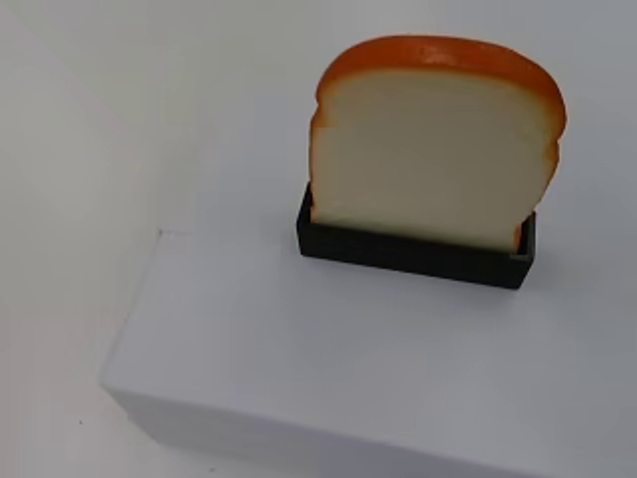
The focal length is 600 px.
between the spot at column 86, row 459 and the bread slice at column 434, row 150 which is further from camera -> The spot at column 86, row 459.
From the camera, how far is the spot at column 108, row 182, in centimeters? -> 50.1 centimeters.
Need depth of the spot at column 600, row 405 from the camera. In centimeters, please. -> 29.2 centimeters.
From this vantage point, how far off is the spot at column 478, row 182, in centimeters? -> 27.6 centimeters.
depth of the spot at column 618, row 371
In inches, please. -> 11.8 inches.
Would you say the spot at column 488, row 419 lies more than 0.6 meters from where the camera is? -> No.
